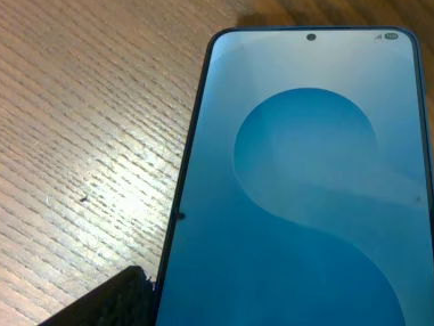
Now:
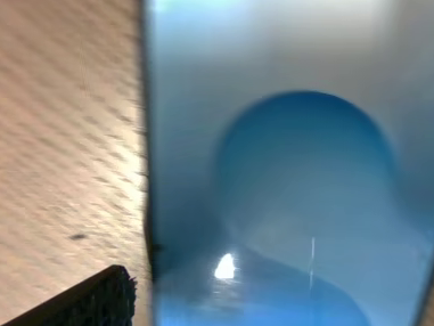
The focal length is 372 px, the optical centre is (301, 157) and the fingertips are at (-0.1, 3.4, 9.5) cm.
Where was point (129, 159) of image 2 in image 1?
[129, 145]
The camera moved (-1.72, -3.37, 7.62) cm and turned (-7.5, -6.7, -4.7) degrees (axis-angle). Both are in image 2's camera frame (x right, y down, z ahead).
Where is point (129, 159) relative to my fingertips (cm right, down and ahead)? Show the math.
Match in image 1: (129, 145)
Lens distortion: small
Without the rotation = (129, 145) rotated by (7.5, 6.7, 4.7) degrees = (181, 85)
Disparity in y = 85 - 159 = -74 px
Pixels from centre = 85 - 157 = -72 px
Depth = (focal length × move down - pixels from centre × move ahead) / disparity = (372 × (-3.37) - (-72) × 7.62) / (-74) = (-1253.64 - (-548.64)) / (-74) = -705 / (-74) = 9.5 cm
Right of the camera = (x - centre x) × depth / focal length = (129 - 301) × 9.5 / 372 = -4.4 cm
Down from the camera = (y - centre y) × depth / focal length = (159 - 157) × 9.5 / 372 = 0.1 cm
Offset = (right, down, depth) - fingertips = (-4.4, 0.1, 9.5) - (-0.1, 3.4, 9.5) = (-4.3, -3.3, 0.0) cm
Between the fingers? no
